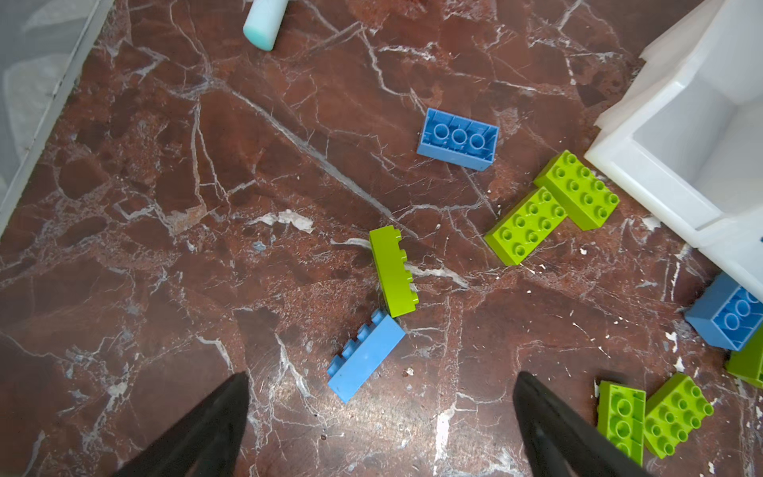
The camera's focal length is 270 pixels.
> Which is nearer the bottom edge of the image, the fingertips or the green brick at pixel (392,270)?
the fingertips
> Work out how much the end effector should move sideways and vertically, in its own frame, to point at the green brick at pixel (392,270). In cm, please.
right by 1.2 and down by 2.5
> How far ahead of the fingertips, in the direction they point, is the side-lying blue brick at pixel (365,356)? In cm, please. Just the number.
7.8
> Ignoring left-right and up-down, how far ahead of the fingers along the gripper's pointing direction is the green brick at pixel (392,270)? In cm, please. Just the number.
11.1
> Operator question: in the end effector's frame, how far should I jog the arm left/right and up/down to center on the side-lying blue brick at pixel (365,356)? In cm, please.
left by 0.9 and down by 7.3
